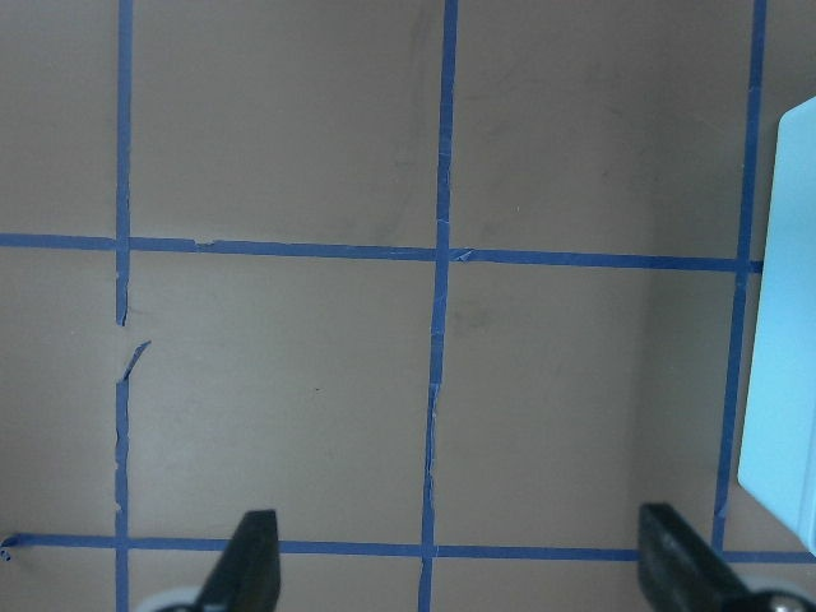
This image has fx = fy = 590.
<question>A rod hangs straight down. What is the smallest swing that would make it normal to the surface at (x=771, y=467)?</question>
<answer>85 deg</answer>
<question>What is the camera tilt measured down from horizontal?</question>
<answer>85 deg</answer>
